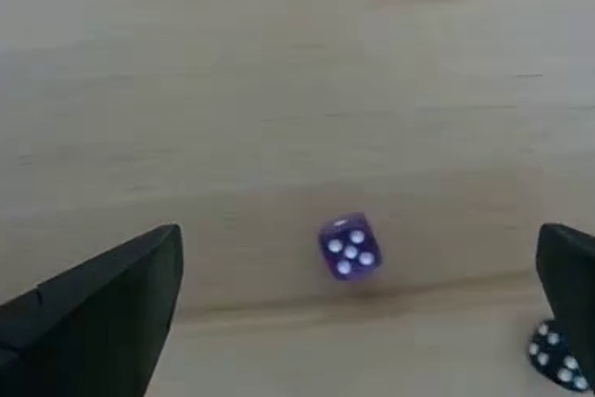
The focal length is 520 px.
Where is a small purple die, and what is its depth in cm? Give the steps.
Pixel: (350, 246)
Opposite edges: (338, 218), (361, 276)
Apparent span = sqrt((361 - 338)^2 + (276 - 218)^2) = 62 px
Physical span ≈ 1.6 cm
Distance from the camera = focal length * physical span / apparent span = 520 * 1.6 / 62 = 13.4 cm
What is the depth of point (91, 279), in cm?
7.8
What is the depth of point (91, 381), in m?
0.07
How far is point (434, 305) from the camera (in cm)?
14.4
